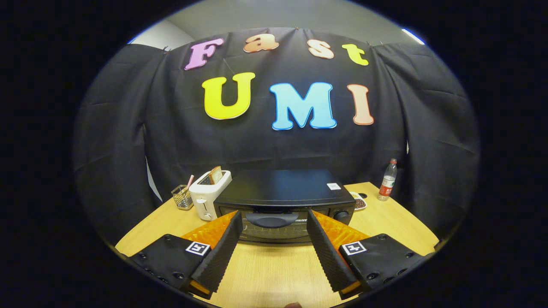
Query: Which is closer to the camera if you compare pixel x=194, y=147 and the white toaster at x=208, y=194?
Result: the white toaster at x=208, y=194
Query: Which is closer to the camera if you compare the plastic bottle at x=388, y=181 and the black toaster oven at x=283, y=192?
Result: the black toaster oven
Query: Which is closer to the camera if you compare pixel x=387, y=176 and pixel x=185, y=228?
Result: pixel x=185, y=228
